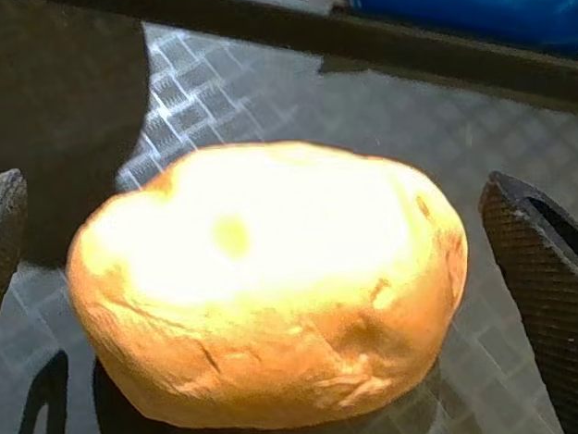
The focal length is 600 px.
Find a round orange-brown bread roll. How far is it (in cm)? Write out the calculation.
Position in the image: (268, 271)
Endpoints: (69, 285), (463, 285)
Span in the image = 463 - 69 = 394 px
Real span ≈ 8.0 cm
Distance = focal length · real span / span in the image = 600 · 8.0 / 394 = 12.2 cm
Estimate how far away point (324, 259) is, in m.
0.112
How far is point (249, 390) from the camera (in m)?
0.111
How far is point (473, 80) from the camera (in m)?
0.202
